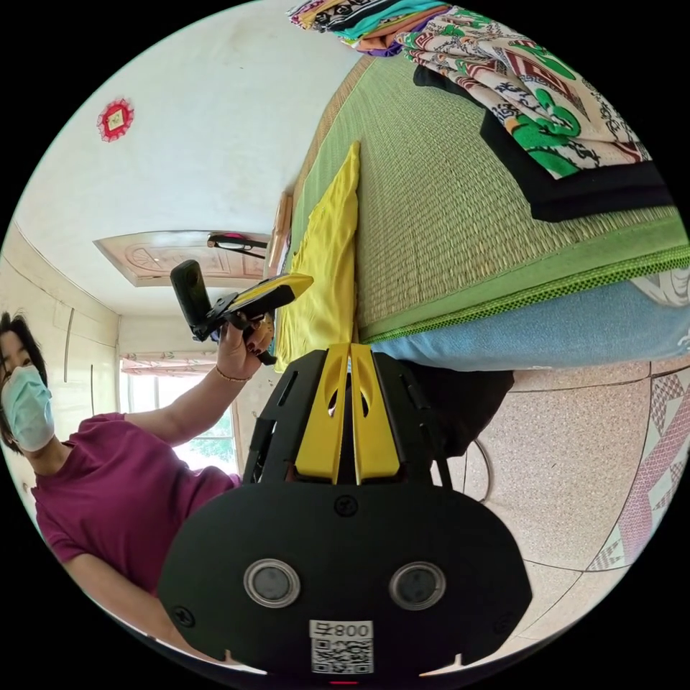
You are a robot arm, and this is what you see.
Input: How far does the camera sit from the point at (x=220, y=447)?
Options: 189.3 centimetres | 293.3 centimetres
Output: 293.3 centimetres
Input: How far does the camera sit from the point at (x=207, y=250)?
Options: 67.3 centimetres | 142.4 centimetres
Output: 142.4 centimetres
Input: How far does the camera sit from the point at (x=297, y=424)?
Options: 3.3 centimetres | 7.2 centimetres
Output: 7.2 centimetres
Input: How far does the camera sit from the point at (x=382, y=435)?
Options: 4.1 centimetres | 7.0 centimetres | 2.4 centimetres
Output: 7.0 centimetres
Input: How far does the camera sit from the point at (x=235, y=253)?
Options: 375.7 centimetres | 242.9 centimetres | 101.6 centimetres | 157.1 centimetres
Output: 157.1 centimetres
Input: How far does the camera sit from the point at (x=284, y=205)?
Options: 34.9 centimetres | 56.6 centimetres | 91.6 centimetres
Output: 91.6 centimetres
